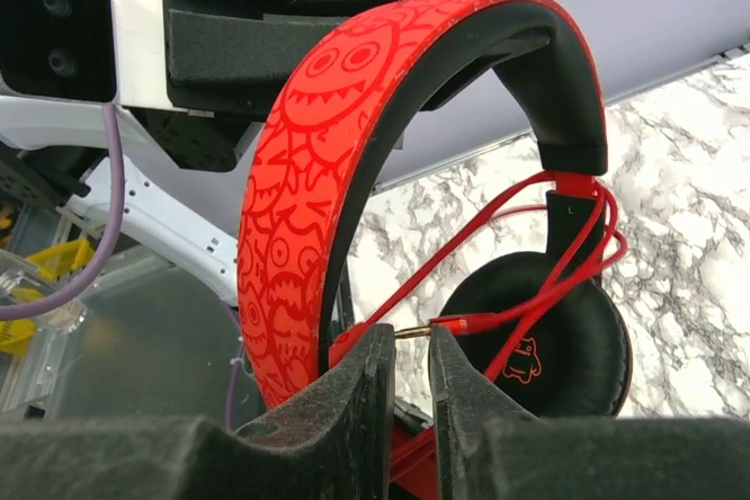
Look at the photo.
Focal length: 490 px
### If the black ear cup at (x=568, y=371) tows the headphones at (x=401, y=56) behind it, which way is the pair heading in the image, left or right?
right

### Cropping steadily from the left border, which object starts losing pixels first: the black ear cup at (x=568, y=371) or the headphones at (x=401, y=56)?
the headphones

